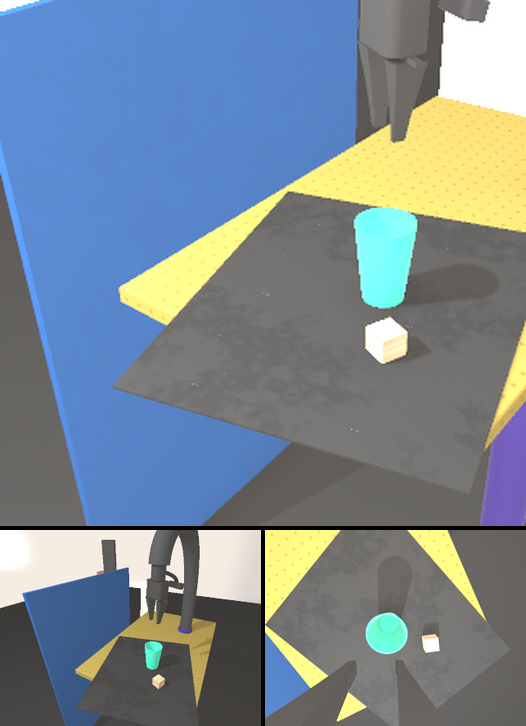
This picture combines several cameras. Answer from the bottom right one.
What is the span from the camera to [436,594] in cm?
35.1

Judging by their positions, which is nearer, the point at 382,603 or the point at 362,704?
the point at 382,603

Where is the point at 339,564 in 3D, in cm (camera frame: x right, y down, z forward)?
(-13.4, -15.1, 33.7)

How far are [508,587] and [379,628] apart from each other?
138.8 centimetres

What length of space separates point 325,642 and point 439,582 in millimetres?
337

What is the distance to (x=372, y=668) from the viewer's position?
15.72 inches

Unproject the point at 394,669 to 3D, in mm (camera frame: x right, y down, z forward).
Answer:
(-3, 118, 400)

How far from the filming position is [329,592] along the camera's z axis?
35.2 cm

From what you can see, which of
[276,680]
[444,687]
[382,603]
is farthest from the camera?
[276,680]

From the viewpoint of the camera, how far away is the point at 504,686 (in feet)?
4.719

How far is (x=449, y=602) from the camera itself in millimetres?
356

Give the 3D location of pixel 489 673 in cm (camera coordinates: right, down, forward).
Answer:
(94.3, 45.5, 140.5)

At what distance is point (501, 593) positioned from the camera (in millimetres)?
1225

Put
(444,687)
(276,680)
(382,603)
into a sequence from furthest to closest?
(276,680) > (444,687) > (382,603)

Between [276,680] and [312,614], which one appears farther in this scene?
[276,680]

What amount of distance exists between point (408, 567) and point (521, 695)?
1916 mm

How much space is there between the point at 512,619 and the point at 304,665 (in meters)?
1.605

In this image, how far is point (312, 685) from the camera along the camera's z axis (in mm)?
416

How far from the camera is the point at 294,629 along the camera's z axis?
0.374 meters

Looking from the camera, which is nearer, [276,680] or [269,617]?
[269,617]

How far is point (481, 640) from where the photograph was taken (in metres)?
0.379

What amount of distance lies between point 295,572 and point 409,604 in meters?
0.291

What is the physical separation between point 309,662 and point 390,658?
0.232m
